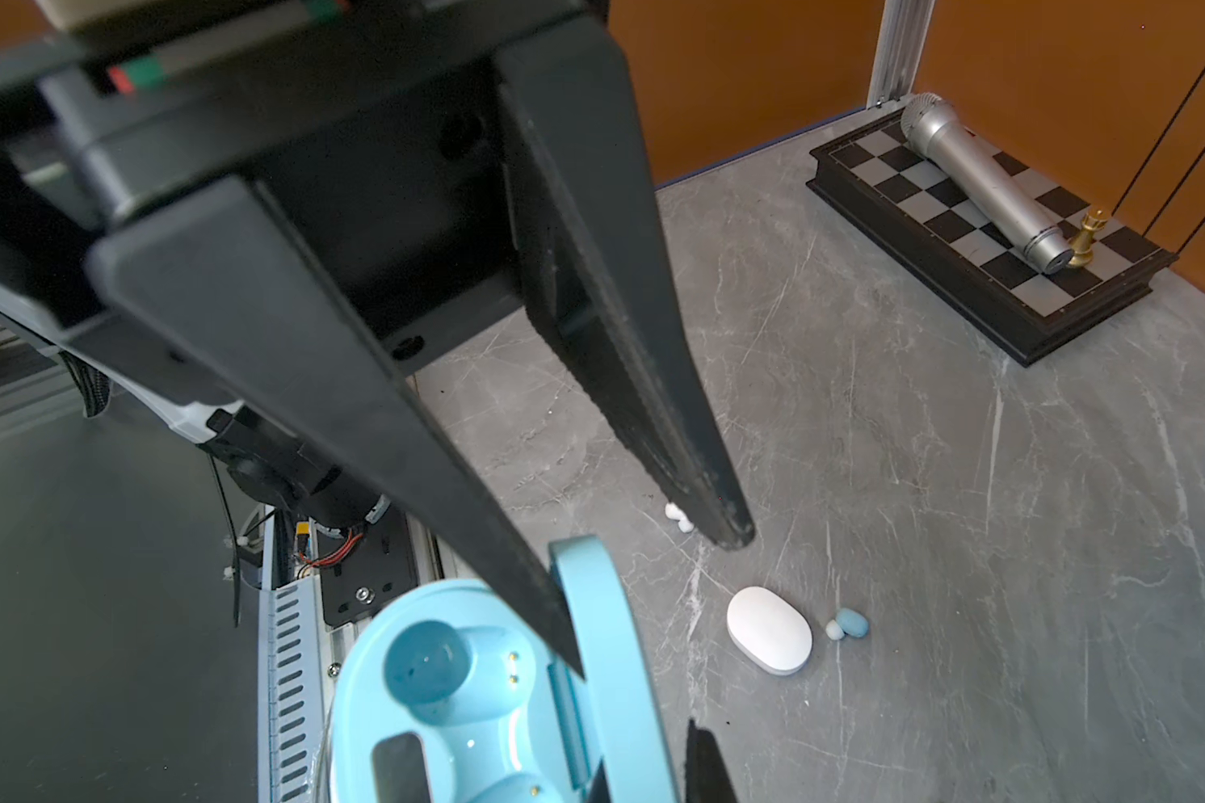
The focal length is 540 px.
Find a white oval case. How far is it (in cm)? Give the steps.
Position in the image: (768, 630)
Opposite edges: (747, 655), (790, 605)
Apparent size = √((790 - 747)² + (655 - 605)²) = 66 px
Physical size ≈ 4.3 cm
Distance from the camera = focal length × physical size / apparent size = 540 × 4.3 / 66 = 35.2 cm
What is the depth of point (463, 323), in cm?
12.6
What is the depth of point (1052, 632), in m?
0.365
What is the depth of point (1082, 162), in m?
0.582
